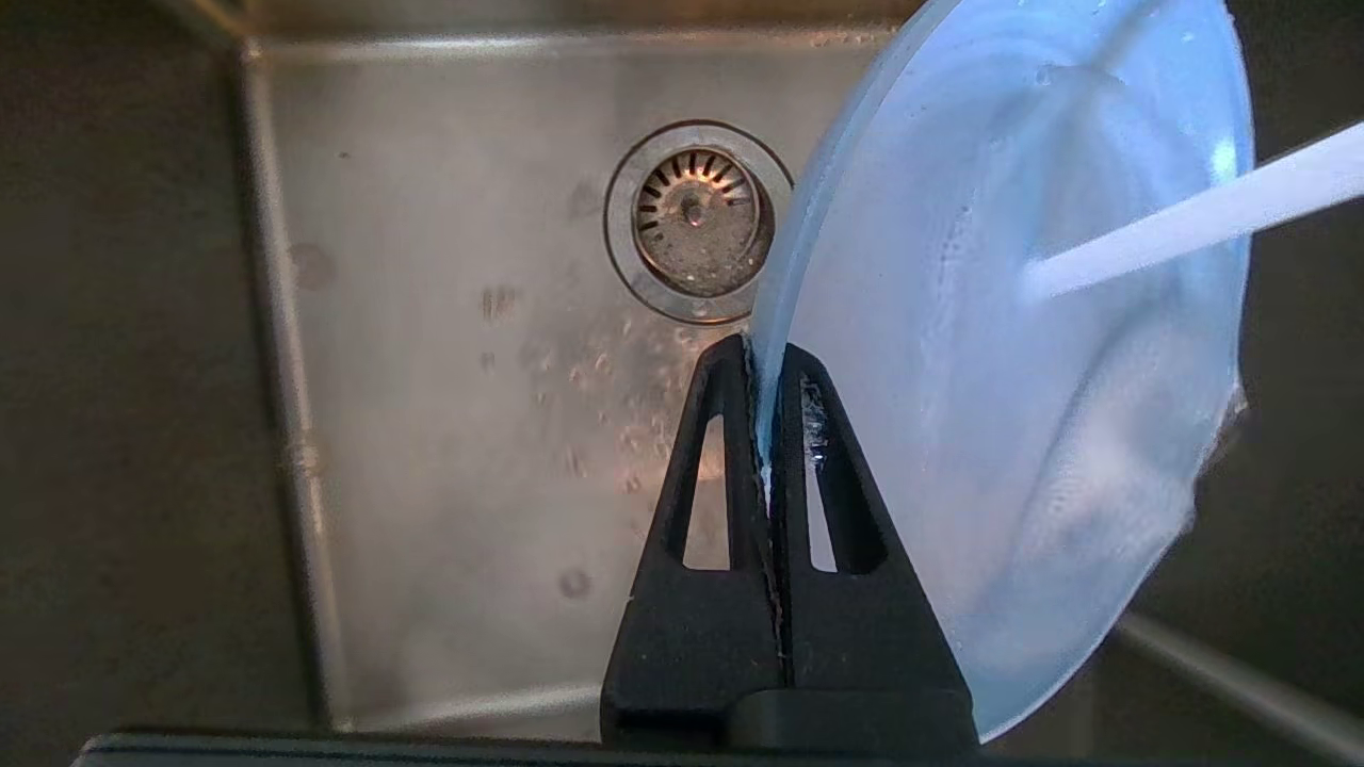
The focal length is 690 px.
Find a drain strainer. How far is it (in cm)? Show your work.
Pixel: (698, 193)
Endpoints: (658, 310), (722, 125)
Apparent size = √((722 − 658)² + (310 − 125)²) = 196 px
Physical size ≈ 10.9 cm
Depth = focal length × physical size / apparent size = 690 × 10.9 / 196 = 38.4 cm
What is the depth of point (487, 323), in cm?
38.1
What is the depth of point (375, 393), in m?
0.372
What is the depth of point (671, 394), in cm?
40.4
